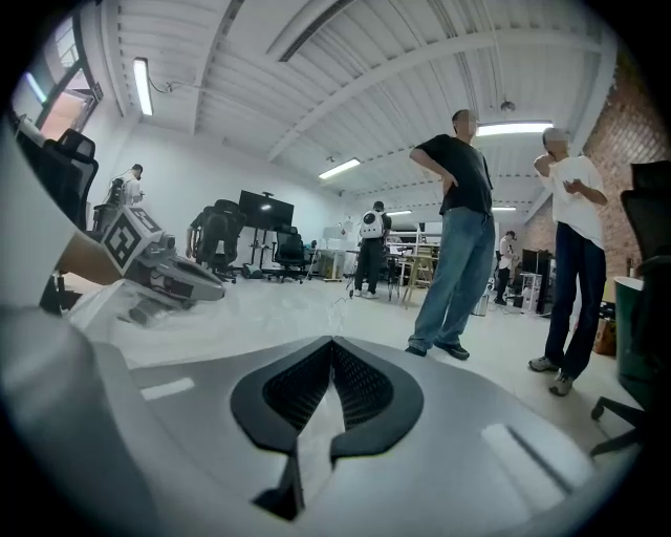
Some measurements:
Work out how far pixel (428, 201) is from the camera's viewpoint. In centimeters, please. 481.5 centimeters
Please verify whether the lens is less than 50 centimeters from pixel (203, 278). yes
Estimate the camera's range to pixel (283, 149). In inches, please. 114.9 inches
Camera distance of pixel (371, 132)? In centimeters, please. 241.3 centimeters
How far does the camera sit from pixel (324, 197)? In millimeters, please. 4685 millimeters
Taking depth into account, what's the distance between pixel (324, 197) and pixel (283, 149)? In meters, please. 1.985 meters
